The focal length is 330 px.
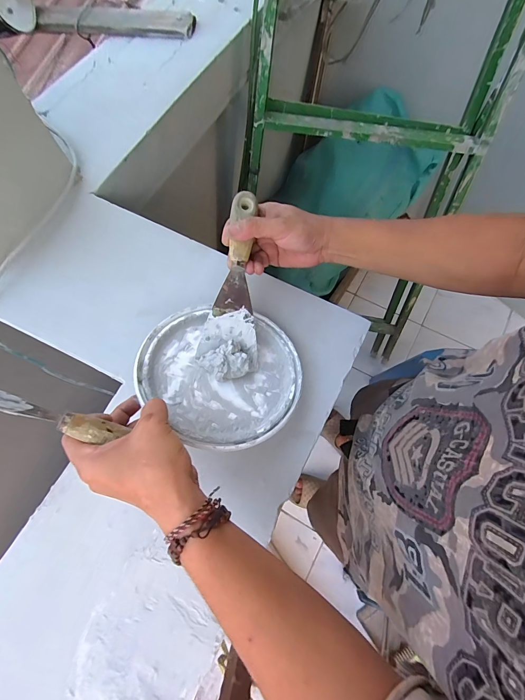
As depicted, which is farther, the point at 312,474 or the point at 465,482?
the point at 312,474

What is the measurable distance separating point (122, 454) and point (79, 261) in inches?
12.84

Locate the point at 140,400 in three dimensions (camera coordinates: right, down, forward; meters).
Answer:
(-0.121, 0.051, 0.330)

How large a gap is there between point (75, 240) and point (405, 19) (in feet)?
2.536

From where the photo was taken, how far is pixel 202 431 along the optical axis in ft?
1.080

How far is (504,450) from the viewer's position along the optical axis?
215 millimetres

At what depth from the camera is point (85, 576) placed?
33.0cm

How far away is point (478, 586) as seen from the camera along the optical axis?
0.612ft

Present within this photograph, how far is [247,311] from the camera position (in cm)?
37.7

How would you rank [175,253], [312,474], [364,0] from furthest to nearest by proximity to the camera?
[312,474]
[364,0]
[175,253]

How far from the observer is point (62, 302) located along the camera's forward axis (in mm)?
444

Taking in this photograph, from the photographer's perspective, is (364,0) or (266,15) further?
(364,0)

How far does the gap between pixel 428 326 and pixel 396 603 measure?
1.263 metres

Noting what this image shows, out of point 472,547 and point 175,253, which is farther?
point 175,253

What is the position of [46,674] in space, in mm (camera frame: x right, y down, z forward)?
(-196, 295, 302)

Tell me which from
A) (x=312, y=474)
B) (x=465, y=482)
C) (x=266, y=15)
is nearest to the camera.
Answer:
(x=465, y=482)

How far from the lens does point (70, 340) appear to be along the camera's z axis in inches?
16.67

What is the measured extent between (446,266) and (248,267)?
0.213m

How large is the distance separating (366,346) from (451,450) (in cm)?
114.3

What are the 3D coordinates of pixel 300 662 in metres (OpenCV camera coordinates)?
(0.024, 0.198, 0.211)

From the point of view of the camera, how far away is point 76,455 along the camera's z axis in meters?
0.267

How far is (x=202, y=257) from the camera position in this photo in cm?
45.5

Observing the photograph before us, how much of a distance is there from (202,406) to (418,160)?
1.125 metres
